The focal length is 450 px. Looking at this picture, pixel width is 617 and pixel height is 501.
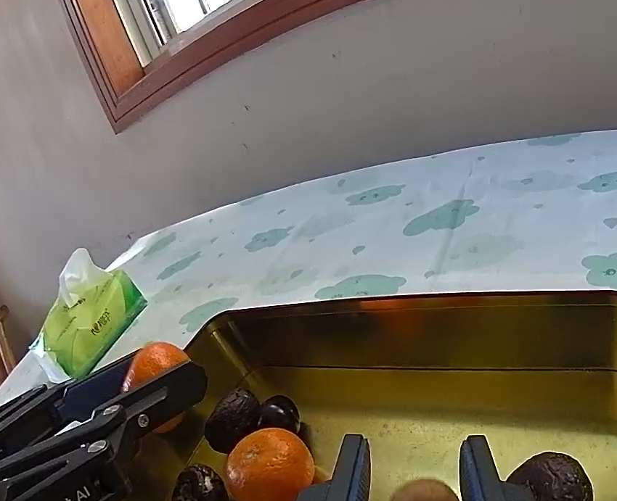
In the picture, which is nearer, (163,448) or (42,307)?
(163,448)

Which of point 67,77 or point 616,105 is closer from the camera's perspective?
point 616,105

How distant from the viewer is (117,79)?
873 millimetres

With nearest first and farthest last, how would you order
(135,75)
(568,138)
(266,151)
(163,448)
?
(163,448) → (568,138) → (266,151) → (135,75)

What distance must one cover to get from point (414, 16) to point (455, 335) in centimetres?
49.6

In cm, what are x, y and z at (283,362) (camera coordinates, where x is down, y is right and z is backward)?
(6.9, -1.7, -27.2)

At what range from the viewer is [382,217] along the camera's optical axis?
16.39 inches

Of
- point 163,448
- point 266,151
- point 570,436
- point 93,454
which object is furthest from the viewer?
point 266,151

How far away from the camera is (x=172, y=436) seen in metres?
0.235

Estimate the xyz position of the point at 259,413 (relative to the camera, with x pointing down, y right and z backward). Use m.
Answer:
(0.082, -0.027, -0.218)

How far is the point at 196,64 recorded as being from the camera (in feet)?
2.420

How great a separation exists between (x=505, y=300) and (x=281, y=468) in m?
0.120

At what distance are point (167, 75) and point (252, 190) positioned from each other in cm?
28.7

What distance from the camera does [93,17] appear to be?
81.4cm

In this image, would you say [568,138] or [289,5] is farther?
[289,5]

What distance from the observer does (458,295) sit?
18.5cm

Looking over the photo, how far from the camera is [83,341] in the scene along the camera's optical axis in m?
0.430

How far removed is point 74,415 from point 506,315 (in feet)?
0.679

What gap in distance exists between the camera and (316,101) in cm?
67.6

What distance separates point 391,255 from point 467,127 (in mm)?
329

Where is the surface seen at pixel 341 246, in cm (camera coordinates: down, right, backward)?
(-0.3, 2.9, -39.9)

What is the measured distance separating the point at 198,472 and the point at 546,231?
10.68 inches

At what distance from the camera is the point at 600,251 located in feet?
0.790
